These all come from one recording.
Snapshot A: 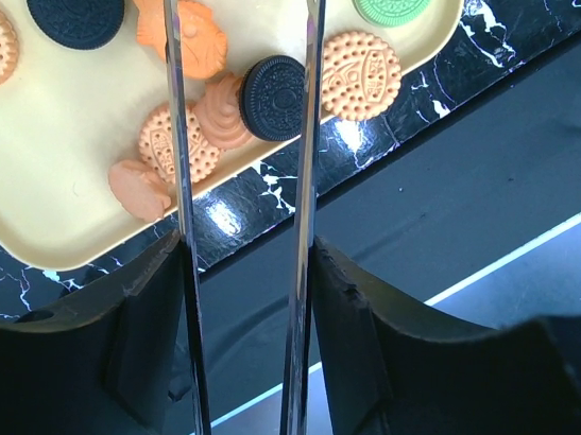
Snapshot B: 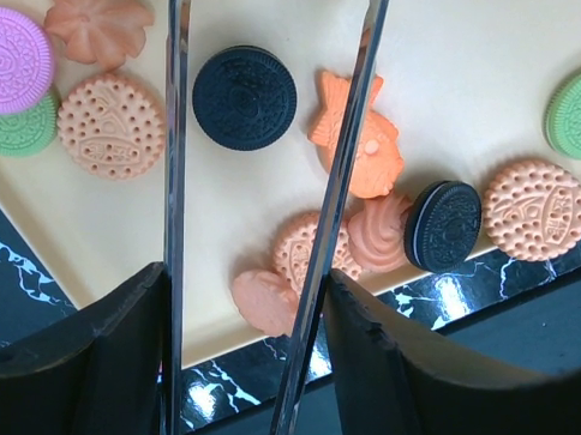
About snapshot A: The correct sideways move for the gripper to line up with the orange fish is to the left.
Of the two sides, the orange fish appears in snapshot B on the right.
